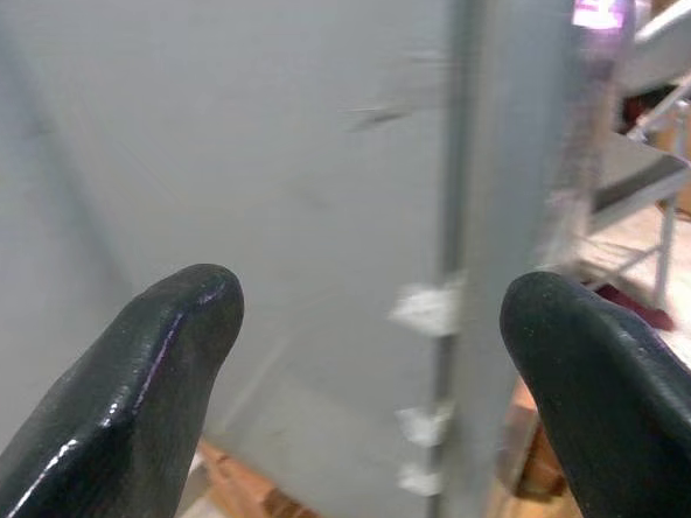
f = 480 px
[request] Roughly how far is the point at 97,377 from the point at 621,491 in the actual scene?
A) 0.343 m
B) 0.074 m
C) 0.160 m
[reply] B)
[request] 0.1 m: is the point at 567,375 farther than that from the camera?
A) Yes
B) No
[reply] B)
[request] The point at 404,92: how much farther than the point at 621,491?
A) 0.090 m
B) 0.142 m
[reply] B)
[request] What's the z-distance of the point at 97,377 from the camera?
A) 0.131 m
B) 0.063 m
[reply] B)
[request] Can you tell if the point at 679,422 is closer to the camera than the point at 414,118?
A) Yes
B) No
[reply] A)
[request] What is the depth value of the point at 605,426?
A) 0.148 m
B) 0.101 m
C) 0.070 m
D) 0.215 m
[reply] C)
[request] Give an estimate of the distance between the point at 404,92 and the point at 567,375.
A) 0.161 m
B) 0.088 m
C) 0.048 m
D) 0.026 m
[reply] A)
